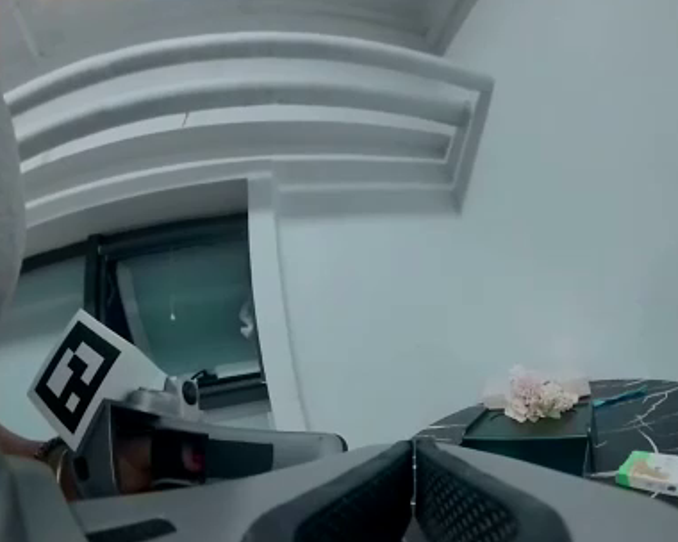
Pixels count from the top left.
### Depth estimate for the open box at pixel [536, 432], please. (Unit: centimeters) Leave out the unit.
32.6

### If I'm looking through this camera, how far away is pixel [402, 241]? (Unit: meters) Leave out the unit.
1.252

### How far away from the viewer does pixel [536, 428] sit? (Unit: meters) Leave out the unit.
0.338

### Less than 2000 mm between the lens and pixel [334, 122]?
Yes

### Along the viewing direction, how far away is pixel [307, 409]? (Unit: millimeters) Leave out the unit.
974

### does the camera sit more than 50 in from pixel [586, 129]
No

